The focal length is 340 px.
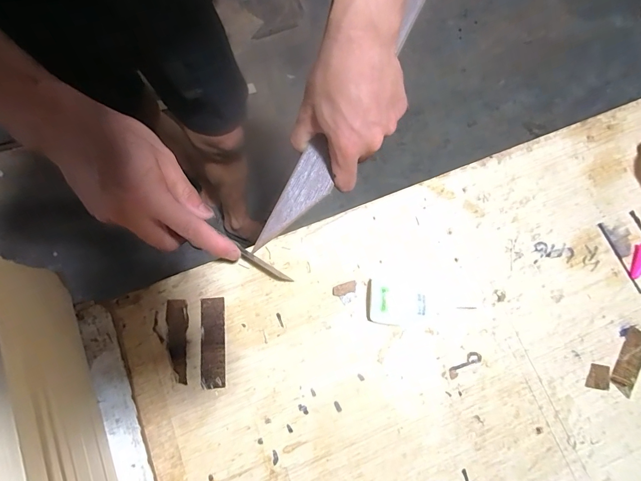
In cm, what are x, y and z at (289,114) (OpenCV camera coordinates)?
(-11.6, -47.4, 129.6)

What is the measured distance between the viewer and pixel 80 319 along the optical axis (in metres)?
0.30

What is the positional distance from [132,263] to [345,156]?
0.93 m

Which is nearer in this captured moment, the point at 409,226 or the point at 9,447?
the point at 9,447

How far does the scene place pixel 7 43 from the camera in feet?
0.82

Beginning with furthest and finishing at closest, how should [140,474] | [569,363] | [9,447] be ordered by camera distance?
[569,363] > [140,474] > [9,447]

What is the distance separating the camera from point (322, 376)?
11.62 inches

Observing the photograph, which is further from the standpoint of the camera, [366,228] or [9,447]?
[366,228]

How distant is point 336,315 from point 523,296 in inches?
6.75

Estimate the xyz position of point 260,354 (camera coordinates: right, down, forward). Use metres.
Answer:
(-0.052, 0.099, 0.298)

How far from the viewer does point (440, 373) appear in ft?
0.98

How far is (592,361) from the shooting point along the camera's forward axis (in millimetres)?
303

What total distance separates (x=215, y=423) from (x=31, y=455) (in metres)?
0.12

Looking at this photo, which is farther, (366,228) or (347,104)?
(366,228)

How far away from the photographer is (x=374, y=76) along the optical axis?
26.9cm

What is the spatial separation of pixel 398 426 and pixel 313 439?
7.1 cm

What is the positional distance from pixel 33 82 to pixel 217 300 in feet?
0.69

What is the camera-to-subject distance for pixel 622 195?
1.118 feet

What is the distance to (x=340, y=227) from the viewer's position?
1.079 feet

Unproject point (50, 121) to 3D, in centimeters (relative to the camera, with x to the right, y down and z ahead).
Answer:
(-19.5, -8.6, 24.8)

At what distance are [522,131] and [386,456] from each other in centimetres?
131.1

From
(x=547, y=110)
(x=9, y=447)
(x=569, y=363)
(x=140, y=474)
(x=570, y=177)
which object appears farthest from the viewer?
(x=547, y=110)

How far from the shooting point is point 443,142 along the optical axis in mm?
1252
